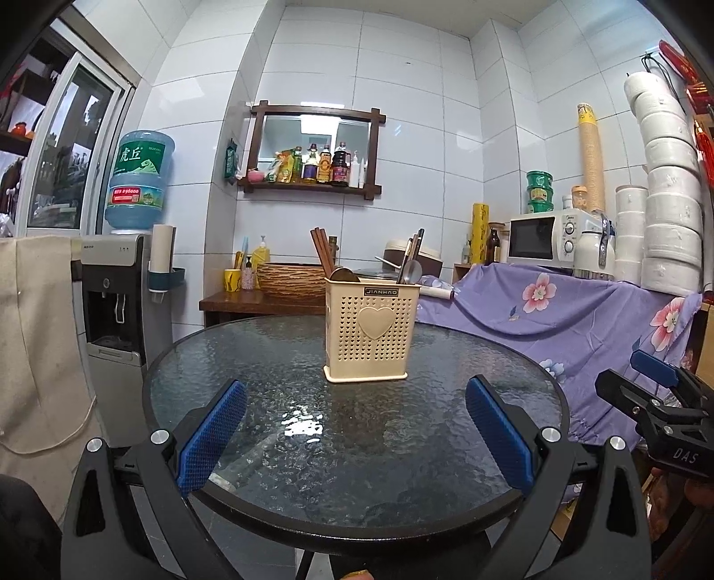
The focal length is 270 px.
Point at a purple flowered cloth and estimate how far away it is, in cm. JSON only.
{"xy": [579, 327], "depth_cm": 65.0}
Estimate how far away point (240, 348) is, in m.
0.51
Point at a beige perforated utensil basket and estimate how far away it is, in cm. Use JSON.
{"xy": [368, 316], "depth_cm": 40.0}
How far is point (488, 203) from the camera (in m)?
1.50
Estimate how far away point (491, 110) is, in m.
1.33
